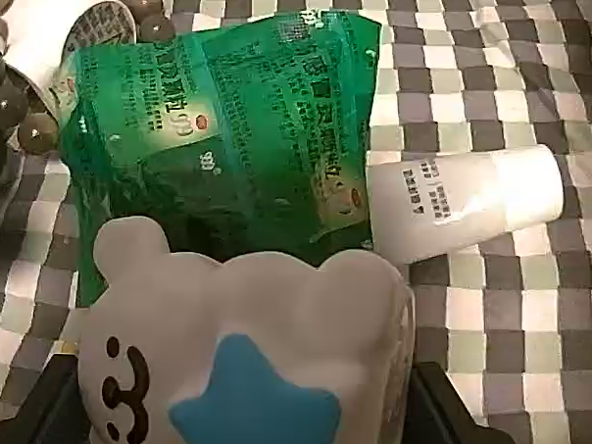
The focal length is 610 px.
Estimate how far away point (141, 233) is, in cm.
11.3
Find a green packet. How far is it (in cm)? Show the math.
Location: (233, 134)
Edge pixels: (72, 178), (366, 128)
Size in pixels = sqrt((366 - 72)^2 + (178 - 128)^2) = 298 px
Physical size: about 6.8 cm
Distance = focal length * physical size / size in pixels = 610 * 6.8 / 298 = 13.9 cm
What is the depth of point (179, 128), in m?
0.13
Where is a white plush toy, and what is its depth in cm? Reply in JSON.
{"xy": [249, 382], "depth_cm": 8.2}
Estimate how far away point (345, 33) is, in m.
0.13
